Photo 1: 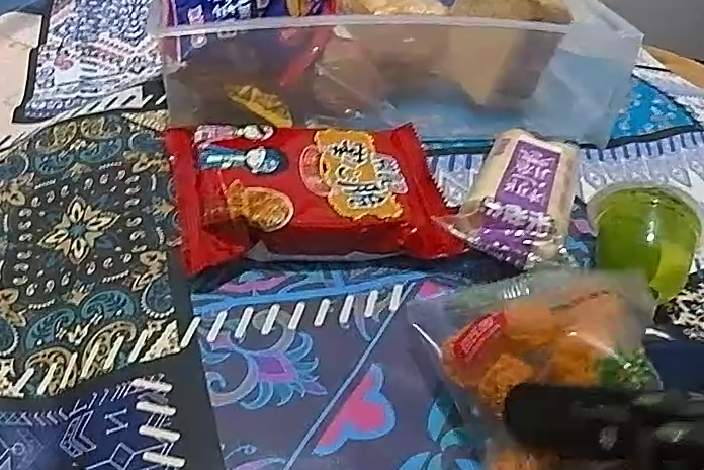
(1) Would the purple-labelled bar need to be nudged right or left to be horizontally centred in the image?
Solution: left
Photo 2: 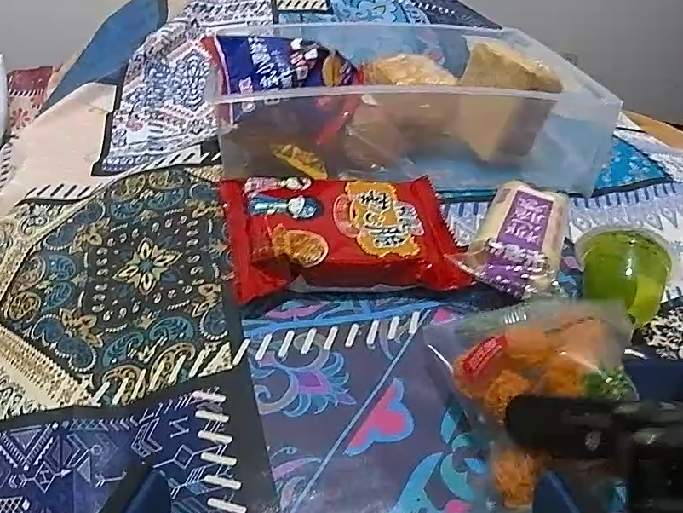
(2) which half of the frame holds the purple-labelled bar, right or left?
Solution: right
